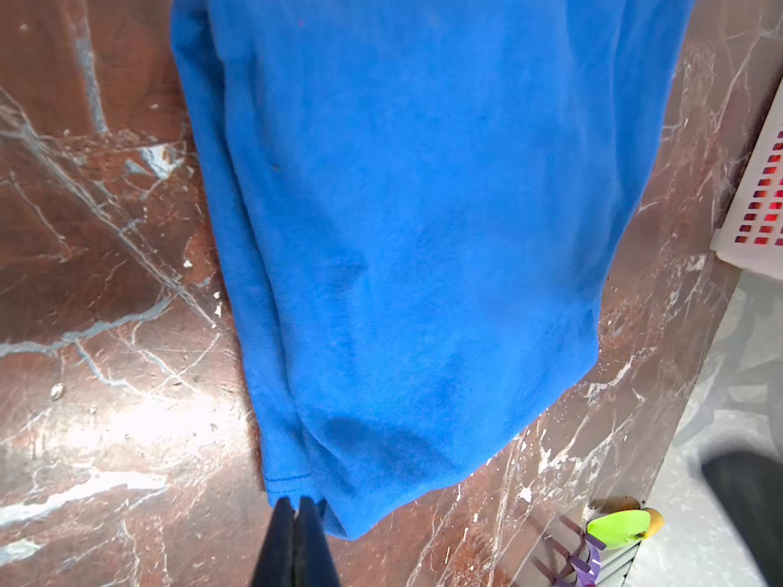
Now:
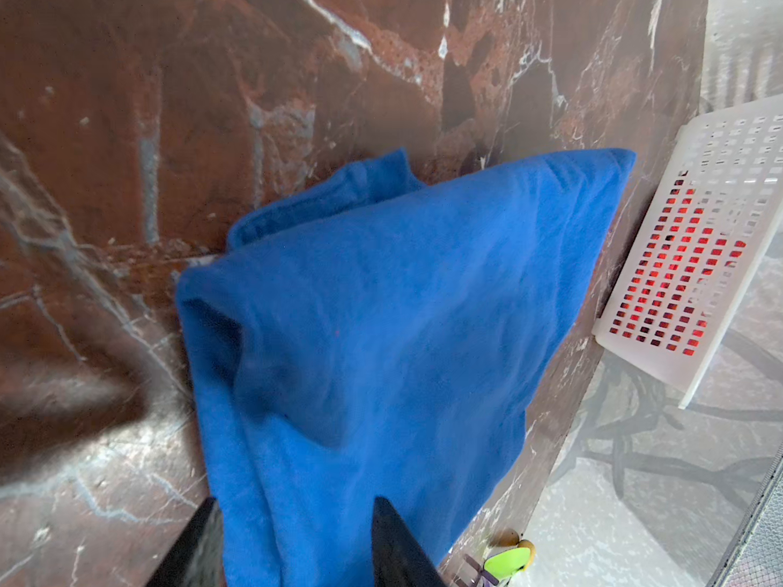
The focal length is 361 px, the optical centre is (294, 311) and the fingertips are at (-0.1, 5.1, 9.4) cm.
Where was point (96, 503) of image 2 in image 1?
[99, 370]
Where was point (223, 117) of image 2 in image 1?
[147, 11]
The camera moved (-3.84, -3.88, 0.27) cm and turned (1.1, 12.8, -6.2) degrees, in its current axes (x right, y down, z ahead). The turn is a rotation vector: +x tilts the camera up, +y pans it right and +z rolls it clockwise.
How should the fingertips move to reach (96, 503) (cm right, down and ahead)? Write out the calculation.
Match in image 1: (99, 370)
Lens distortion: small
With the camera's turn undone = (99, 370) rotated by (-1.1, -12.8, 6.2) degrees = (-30, 358)
Shift in y = 358 - 503 = -145 px
Pixels from centre = 358 - 311 = 47 px
Depth = (focal length * move down - pixels from centre * move ahead) / shift = (361 * (-3.88) - 47 * 0.27) / (-145) = (-1400.68 - 12.69) / (-145) = -1413.37 / (-145) = 9.7 cm
Right of the camera: about -5.3 cm
Down from the camera: about 4.8 cm
From the fingertips = (right, down, depth) - fingertips = (-5.3, 4.8, 9.7) - (-0.1, 5.1, 9.4) = (-5.2, -0.3, 0.3) cm
Between the fingers? no
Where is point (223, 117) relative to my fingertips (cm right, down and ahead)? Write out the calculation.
Match in image 1: (147, 11)
Lens distortion: small
With the camera's turn undone = (147, 11) rotated by (-1.1, -12.8, 6.2) degrees = (84, -31)
Shift in y = -31 - 117 = -148 px
Pixels from centre = -31 - 311 = -342 px
Depth = (focal length * move down - pixels from centre * move ahead) / shift = (361 * (-3.88) - (-342) * 0.27) / (-148) = (-1400.68 - (-92.34)) / (-148) = -1308.34 / (-148) = 8.8 cm
Right of the camera: about -1.8 cm
Down from the camera: about -4.5 cm
From the fingertips = (right, down, depth) - fingertips = (-1.8, -4.5, 8.8) - (-0.1, 5.1, 9.4) = (-1.7, -9.6, -0.6) cm
Between the fingers? no
